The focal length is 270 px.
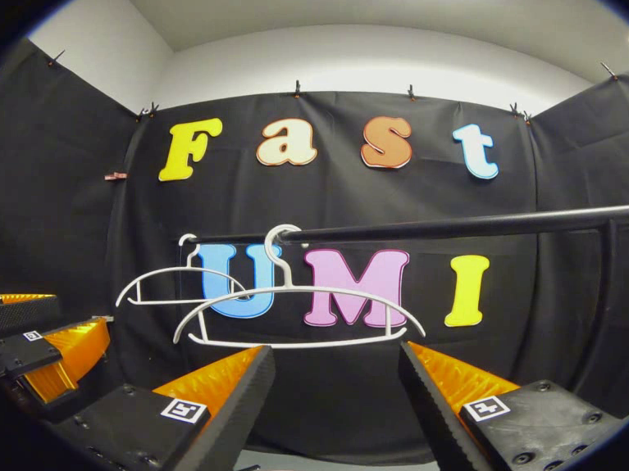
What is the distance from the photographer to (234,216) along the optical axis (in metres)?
0.92

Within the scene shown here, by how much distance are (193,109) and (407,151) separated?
0.98 meters

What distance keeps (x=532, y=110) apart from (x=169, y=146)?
77.41 inches

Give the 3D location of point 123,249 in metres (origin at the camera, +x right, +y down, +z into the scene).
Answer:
(-0.830, 0.074, 0.916)

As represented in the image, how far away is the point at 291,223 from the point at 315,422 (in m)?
0.89

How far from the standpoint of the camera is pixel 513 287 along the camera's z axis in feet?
2.45

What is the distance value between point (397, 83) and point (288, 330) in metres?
1.39

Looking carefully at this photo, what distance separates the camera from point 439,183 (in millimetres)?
875

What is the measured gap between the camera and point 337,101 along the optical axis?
3.180ft

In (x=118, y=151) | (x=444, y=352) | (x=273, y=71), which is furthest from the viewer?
(x=273, y=71)

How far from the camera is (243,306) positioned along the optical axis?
0.85 m

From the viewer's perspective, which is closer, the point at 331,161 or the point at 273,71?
the point at 331,161

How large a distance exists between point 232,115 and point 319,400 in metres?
1.34

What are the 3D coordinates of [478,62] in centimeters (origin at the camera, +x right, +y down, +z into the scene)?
(102.2, -126.1, 107.3)

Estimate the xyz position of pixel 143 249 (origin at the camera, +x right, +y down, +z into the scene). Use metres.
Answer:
(-0.715, 0.070, 0.925)

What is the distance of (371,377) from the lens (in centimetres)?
78.3

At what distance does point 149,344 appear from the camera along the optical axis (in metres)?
0.84

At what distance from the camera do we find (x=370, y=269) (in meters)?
0.83

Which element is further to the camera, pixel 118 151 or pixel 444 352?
pixel 118 151

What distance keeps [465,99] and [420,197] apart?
2.549ft

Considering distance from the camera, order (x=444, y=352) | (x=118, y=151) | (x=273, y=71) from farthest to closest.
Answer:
(x=273, y=71) > (x=118, y=151) > (x=444, y=352)

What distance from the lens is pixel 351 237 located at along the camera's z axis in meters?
0.26
